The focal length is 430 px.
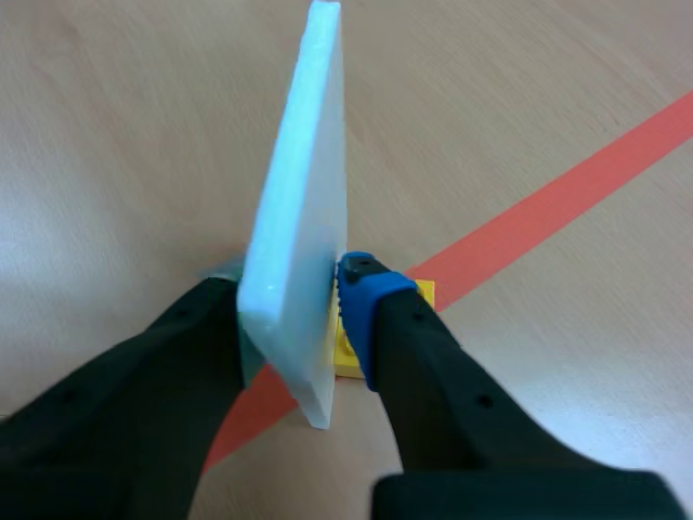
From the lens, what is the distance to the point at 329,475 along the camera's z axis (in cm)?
14.1

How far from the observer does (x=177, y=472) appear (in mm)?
80

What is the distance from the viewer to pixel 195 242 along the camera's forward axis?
17.7 cm

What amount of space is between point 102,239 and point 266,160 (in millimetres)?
78

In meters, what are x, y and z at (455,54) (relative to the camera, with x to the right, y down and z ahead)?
(0.056, -0.112, 0.232)

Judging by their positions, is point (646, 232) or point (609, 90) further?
point (609, 90)

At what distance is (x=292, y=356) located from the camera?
0.076 metres

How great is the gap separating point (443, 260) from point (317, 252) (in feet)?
0.312

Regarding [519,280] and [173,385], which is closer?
[173,385]

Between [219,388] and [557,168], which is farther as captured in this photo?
[557,168]

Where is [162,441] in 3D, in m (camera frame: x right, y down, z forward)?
(-0.035, 0.033, 0.076)

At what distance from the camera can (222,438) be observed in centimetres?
14.5

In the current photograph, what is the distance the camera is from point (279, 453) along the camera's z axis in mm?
144

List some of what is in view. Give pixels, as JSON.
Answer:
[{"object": "yellow brick", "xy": [344, 352]}]

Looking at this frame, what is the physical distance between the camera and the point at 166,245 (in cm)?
17.5

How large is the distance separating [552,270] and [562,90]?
108mm

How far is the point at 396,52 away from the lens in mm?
230
